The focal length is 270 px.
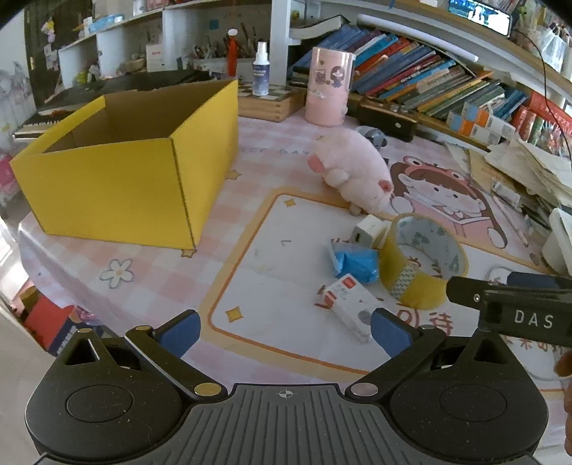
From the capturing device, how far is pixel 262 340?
0.195 meters

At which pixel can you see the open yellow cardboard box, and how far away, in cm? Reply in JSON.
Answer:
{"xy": [143, 179], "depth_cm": 18.9}

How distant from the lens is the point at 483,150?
497mm

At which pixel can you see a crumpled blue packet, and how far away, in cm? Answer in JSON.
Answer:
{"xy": [356, 263], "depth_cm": 22.5}

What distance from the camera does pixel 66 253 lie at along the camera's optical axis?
9.11 inches

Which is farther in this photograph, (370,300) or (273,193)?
(273,193)

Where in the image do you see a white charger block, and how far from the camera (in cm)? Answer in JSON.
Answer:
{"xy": [370, 229], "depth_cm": 25.0}

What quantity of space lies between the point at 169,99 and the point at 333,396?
410 mm

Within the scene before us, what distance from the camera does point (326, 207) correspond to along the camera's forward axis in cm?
31.2

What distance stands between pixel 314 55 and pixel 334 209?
1.110 feet

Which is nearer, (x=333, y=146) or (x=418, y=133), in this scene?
(x=333, y=146)

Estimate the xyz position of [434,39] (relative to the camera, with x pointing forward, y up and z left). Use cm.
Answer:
(40.6, 48.1, -34.1)

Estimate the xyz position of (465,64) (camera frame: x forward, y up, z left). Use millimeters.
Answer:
(433, 452, -441)

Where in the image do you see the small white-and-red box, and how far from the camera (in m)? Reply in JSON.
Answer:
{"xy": [352, 309], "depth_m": 0.202}

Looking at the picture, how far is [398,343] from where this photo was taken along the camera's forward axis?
0.343ft

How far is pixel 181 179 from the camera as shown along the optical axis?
19.3cm

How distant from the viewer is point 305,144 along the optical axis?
0.428 m

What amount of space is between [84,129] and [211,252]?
29.6 cm

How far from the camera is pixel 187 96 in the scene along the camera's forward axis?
32.0 centimetres

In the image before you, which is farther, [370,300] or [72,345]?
[370,300]

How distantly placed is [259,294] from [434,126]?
22.78 inches
